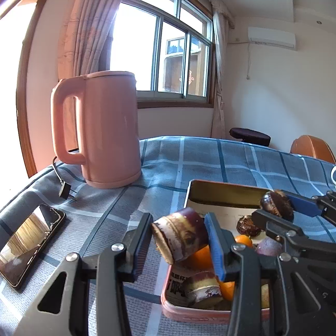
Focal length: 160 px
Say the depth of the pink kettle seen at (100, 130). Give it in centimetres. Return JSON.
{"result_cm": 27}

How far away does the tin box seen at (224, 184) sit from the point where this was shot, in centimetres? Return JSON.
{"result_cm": 24}

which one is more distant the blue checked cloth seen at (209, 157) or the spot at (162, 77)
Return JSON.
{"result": "spot at (162, 77)"}

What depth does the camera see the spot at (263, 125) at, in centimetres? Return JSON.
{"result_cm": 212}

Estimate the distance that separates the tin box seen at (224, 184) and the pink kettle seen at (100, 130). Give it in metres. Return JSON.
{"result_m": 0.24}

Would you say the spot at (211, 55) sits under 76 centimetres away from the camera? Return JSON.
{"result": false}

